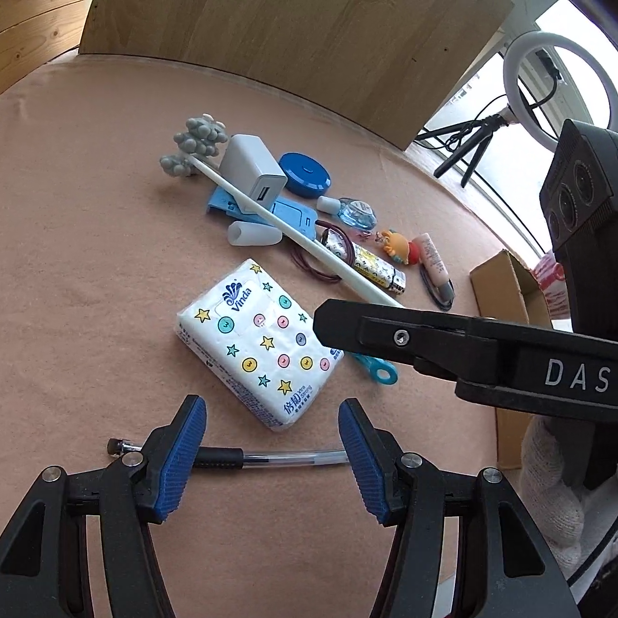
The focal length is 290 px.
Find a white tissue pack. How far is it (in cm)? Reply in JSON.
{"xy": [245, 327], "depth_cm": 13.4}
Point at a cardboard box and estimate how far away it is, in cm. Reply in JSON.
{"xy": [506, 290], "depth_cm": 25.3}
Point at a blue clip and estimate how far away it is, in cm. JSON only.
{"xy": [382, 372], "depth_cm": 18.7}
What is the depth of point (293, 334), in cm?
14.2
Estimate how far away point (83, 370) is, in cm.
12.1
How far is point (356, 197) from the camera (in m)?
0.261
